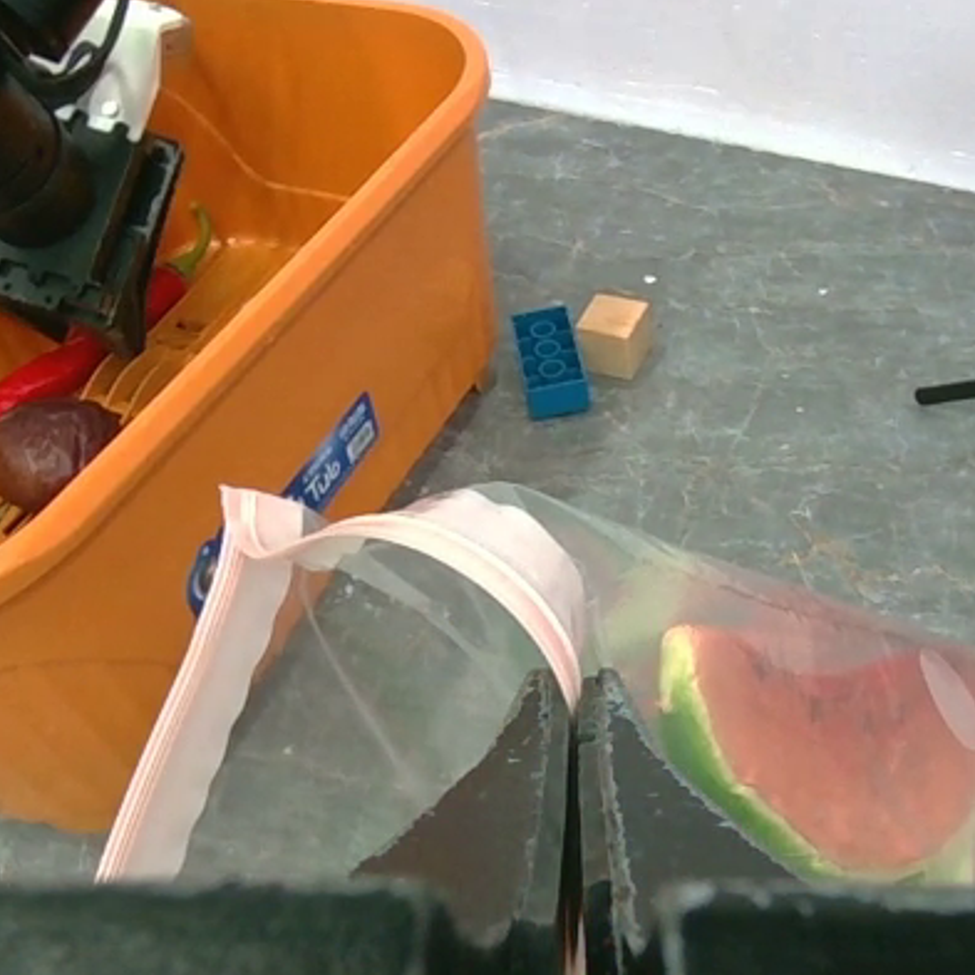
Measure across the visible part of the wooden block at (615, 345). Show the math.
Real span ≈ 4.1 cm
Opposite edges: (615, 296), (615, 378)
Span in pixels = 378 - 296 = 82 px
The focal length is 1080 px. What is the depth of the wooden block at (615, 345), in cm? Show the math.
Distance from the camera = focal length · real span / span in pixels = 1080 · 4.1 / 82 = 54.0 cm
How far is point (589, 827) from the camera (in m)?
0.093
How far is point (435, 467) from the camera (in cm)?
53.0
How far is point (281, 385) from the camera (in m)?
0.388
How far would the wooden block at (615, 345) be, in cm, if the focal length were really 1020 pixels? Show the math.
Distance from the camera = focal length · real span / span in pixels = 1020 · 4.1 / 82 = 51.0 cm
